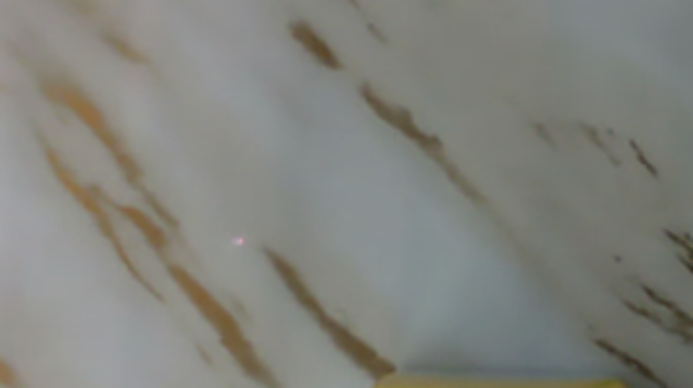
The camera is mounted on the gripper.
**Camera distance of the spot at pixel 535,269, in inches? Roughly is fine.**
14 inches.

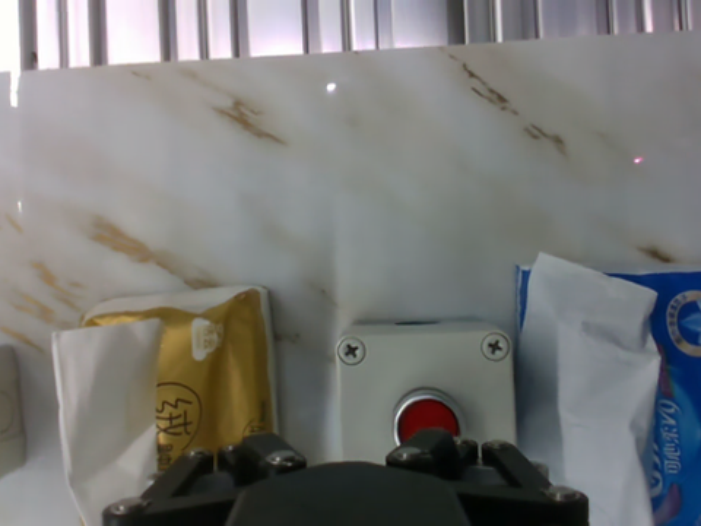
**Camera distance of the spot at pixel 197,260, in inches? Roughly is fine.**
14 inches.

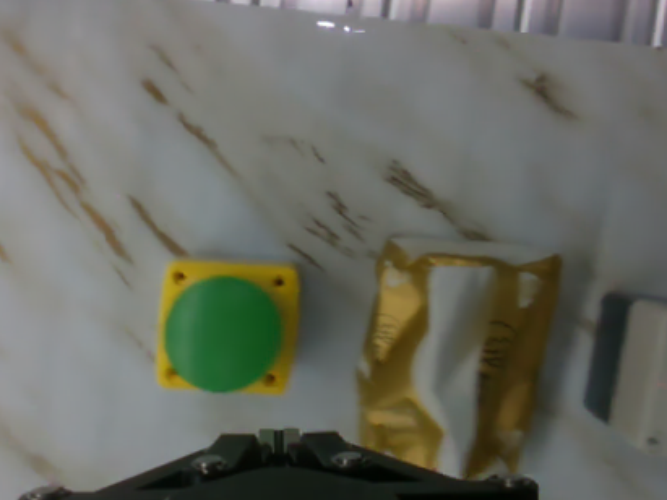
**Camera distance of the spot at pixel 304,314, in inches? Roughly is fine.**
18 inches.

